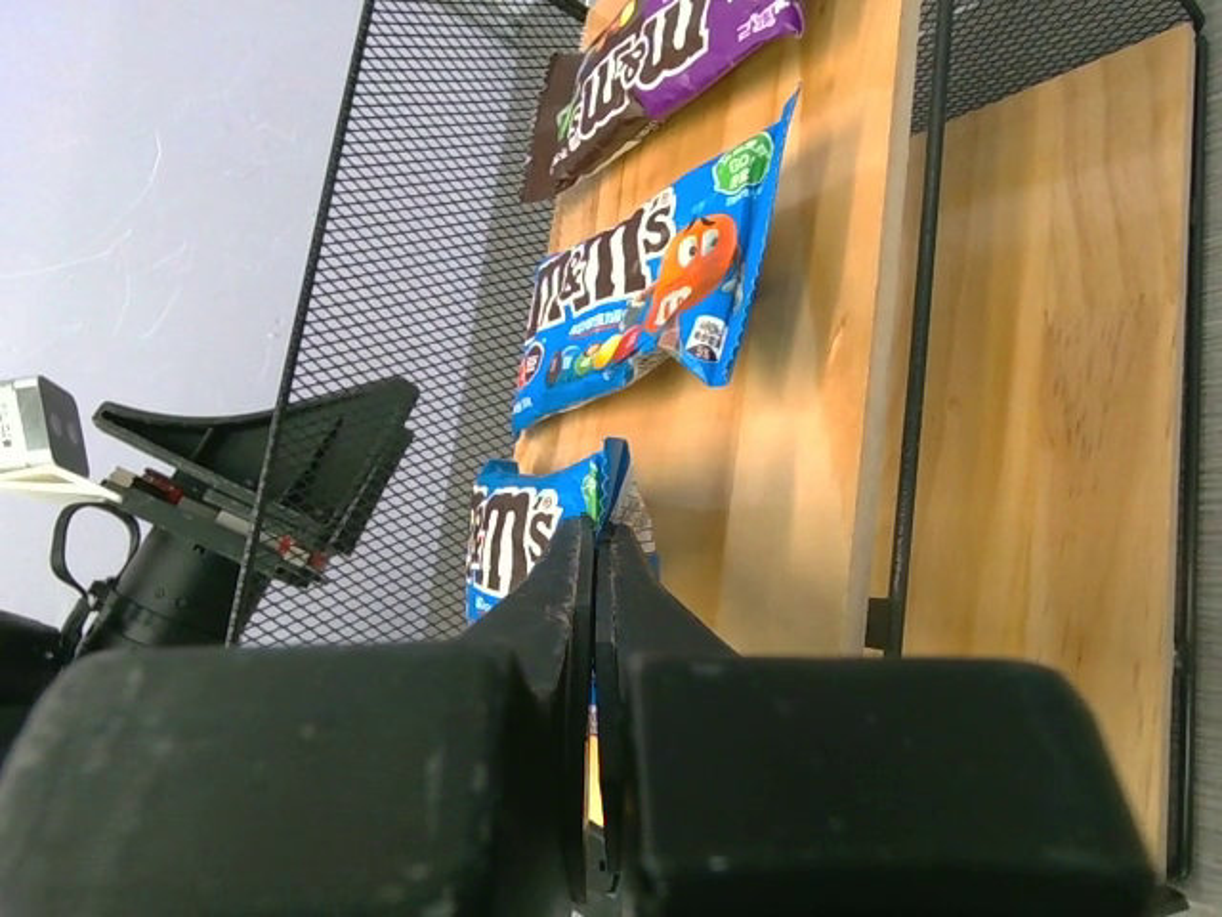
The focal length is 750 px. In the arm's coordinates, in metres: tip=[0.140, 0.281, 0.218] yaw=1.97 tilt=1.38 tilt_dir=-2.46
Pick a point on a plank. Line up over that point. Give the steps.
Plank: at (757, 469)
Spot straight below the gripper: (737, 571)
Error right in the image ≈ 0.008 m
Error up in the image ≈ 0.022 m
Image right, in the arm's axes = (cos(yaw), sin(yaw)) = (cos(1.97), sin(1.97)) = (-0.389, 0.921)
Image up, in the arm's axes = (-sin(yaw), cos(yaw)) = (-0.921, -0.389)
Move = error right × image right + error up × image up = 0.008 × (-0.389, 0.921) + 0.022 × (-0.921, -0.389) = (-0.023, -0.001) m
Target = tip + move = (0.140, 0.281) + (-0.023, -0.001) = (0.117, 0.280) m
Distance to move = √((-0.023)² + (-0.001)²) = 0.023 m
Lined up already (within 0.02 m)? 0.023 ≥ 0.02, so no
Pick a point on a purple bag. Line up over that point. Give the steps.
Purple bag: at (669, 48)
Spot straight below the gripper: (737, 571)
Error right in the image ≈ 0.007 m, ignoring height (the point only appears left of the landing spot because of the viewpoint)
Error up in the image ≈ 0.138 m
Image right, in the arm's axes = (cos(yaw), sin(yaw)) = (cos(1.97), sin(1.97)) = (-0.389, 0.921)
Image up, in the arm's axes = (-sin(yaw), cos(yaw)) = (-0.921, -0.389)
Move = error right × image right + error up × image up = 0.007 × (-0.389, 0.921) + 0.138 × (-0.921, -0.389) = (-0.130, -0.047) m
Target = tip + move = (0.140, 0.281) + (-0.130, -0.047) = (0.010, 0.234) m
Distance to move = √((-0.130)² + (-0.047)²) = 0.138 m
Lined up already (within 0.02 m)? 0.138 ≥ 0.02, so no
